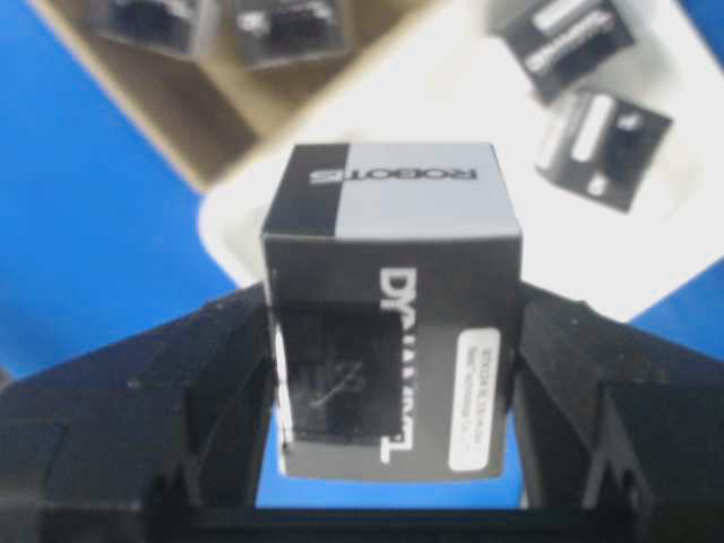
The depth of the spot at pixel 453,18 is 0.414 meters.
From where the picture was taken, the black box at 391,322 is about 0.131 meters away.
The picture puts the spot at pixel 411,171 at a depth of 0.148 meters.
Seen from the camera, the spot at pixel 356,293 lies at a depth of 0.129 meters.
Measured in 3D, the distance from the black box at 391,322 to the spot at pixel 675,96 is 0.364 meters.
